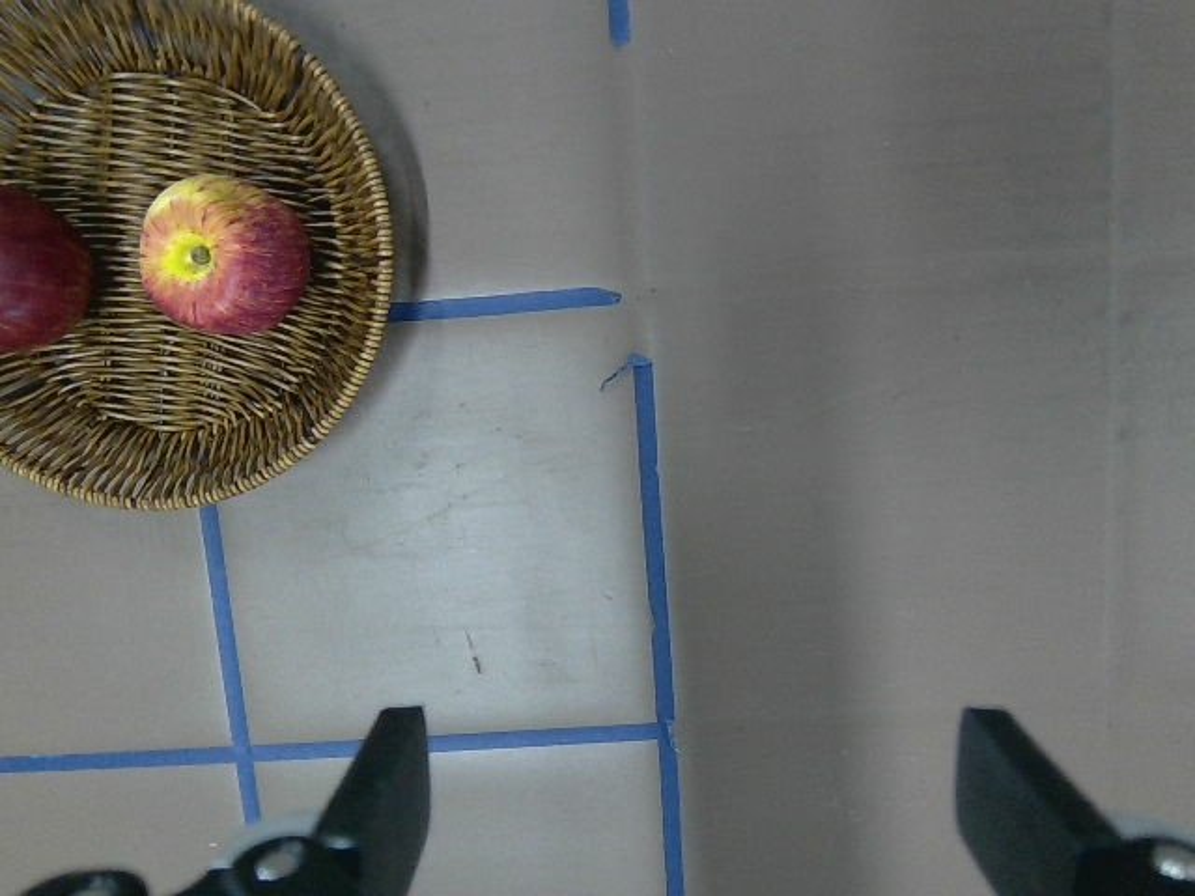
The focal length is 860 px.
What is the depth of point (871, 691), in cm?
46.3
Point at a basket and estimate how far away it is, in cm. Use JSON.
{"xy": [142, 411], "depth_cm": 44.8}
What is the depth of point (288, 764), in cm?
47.5
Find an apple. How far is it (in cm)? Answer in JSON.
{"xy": [226, 247], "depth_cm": 38.1}
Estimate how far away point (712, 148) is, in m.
0.43
